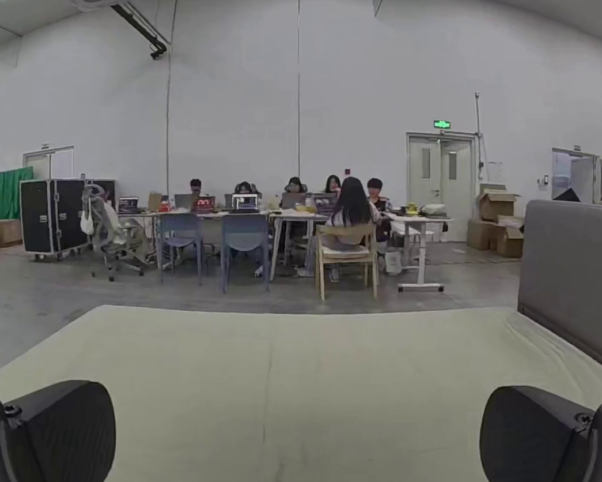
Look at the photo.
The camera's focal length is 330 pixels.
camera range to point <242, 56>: 568.0 cm
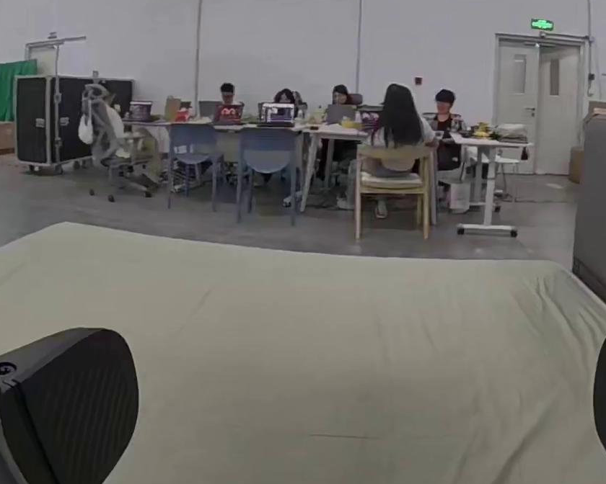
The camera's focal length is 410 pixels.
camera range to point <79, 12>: 619.0 cm
